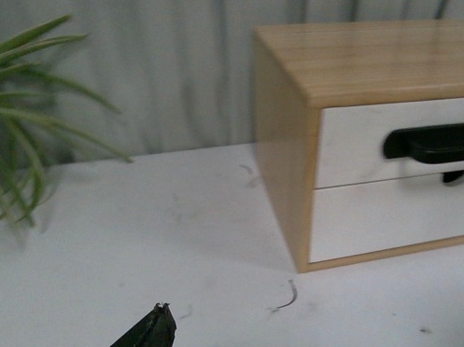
To bring the tool in line with the drawer at (354, 132), nudge it right.
To line up with the handle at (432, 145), the gripper must shift right.
Looking through the camera, the handle is about 32.8 cm away.
The drawer at (354, 132) sits 32.3 cm from the camera.
